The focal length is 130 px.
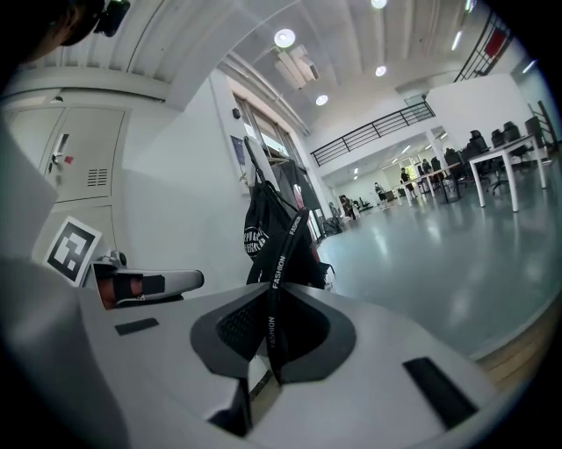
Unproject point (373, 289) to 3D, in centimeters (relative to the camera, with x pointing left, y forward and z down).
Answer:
(-91.9, 103.5, 66.7)

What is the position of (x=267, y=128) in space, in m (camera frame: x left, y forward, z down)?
(0.352, 3.775, -2.989)

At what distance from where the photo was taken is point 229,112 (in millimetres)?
1619

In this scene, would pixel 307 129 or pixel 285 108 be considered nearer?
pixel 285 108

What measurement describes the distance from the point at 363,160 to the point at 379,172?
2.138 metres

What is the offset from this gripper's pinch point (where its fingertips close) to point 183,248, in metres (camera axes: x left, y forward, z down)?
(0.615, 0.645, 0.129)

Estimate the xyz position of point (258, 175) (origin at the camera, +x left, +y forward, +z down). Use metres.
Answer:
(0.119, 0.775, -0.273)

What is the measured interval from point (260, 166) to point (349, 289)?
1.432 metres

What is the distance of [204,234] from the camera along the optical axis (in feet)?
2.974

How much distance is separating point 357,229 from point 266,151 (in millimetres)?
3359

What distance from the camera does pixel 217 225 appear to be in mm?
1025

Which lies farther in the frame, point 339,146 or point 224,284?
point 339,146

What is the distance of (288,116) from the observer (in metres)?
4.306

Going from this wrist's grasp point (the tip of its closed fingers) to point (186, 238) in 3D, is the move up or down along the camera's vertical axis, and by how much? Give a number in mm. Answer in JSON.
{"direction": "down", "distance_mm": 69}

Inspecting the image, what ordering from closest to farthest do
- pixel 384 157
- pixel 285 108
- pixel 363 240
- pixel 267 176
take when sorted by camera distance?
pixel 267 176
pixel 363 240
pixel 285 108
pixel 384 157

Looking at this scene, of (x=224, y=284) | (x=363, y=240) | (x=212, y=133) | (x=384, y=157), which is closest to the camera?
(x=224, y=284)

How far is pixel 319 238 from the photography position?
385.9cm

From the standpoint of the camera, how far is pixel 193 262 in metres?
0.778

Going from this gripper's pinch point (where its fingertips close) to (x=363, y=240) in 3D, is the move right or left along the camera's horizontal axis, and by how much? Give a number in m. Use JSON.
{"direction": "right", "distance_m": 1.831}

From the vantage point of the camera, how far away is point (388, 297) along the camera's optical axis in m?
0.833

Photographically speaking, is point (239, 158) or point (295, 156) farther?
point (295, 156)

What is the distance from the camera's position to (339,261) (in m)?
2.016

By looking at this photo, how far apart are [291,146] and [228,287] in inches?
213.57

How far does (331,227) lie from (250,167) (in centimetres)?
383.8

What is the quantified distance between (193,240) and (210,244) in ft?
0.425

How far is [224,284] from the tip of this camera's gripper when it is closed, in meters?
0.984

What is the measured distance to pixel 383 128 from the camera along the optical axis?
406.2 cm
